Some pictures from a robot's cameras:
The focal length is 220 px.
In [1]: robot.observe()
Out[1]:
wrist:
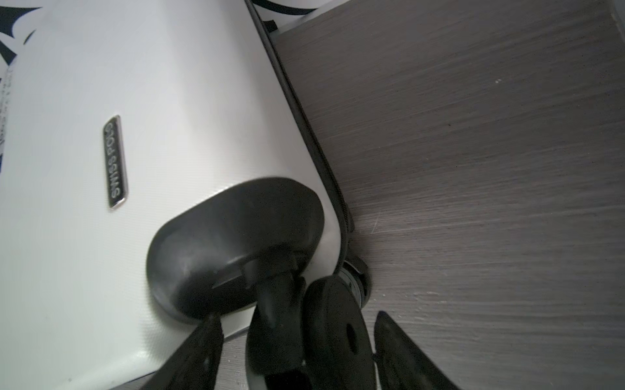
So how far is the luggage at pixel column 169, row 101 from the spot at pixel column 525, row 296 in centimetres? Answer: It's about 31.4 cm.
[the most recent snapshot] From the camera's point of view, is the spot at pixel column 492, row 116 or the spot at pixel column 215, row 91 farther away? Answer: The spot at pixel column 492, row 116 is further away.
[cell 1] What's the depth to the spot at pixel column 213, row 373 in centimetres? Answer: 6.9 cm, roughly.
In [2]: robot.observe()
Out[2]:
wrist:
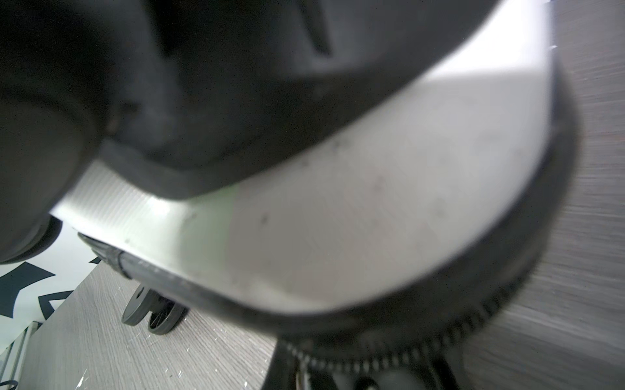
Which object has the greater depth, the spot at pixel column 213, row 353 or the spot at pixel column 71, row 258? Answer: I'd go with the spot at pixel column 71, row 258.
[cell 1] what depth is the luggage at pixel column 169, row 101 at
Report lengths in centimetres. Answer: About 12.0 cm from the camera.
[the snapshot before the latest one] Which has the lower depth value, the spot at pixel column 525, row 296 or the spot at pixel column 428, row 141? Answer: I'd say the spot at pixel column 525, row 296.
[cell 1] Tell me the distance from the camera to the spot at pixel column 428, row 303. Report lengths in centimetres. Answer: Its depth is about 22.4 cm.
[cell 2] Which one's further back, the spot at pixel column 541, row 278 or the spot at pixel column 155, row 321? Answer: The spot at pixel column 155, row 321 is further away.
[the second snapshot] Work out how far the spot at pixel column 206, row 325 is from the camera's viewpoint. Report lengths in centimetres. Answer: The camera is 22.0 cm from the spot at pixel column 206, row 325.
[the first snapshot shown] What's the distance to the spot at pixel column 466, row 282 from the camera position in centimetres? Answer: Roughly 21.5 cm from the viewpoint.
